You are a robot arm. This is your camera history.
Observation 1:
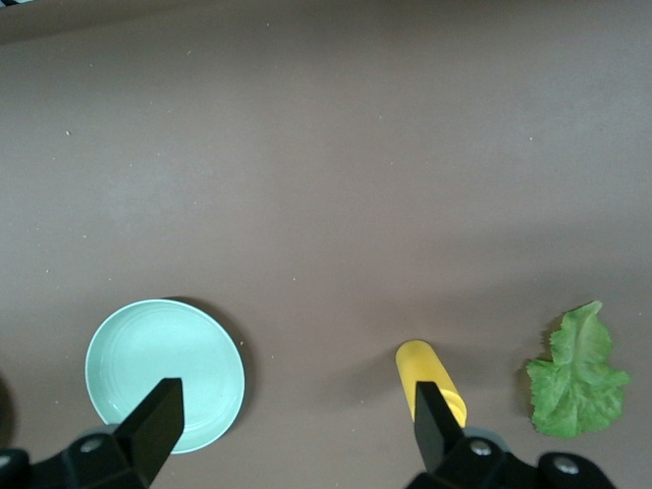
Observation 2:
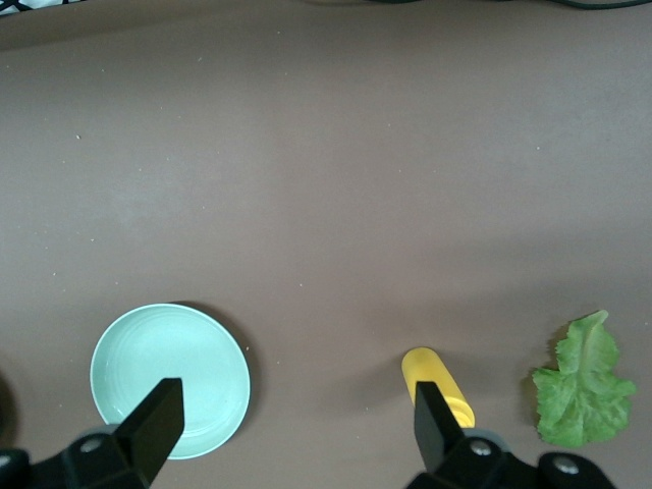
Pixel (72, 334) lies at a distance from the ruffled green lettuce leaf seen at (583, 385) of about 25.0 inches.
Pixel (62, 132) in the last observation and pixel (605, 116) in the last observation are 25.2 inches apart.
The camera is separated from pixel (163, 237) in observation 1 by 19.0 inches.
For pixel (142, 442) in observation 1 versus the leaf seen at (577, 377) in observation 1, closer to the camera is pixel (142, 442) in observation 1.
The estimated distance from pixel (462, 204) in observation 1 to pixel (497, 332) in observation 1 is 6.4 inches.
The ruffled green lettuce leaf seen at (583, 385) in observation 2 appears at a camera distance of 18.2 inches.
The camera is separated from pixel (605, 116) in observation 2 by 17.4 inches.
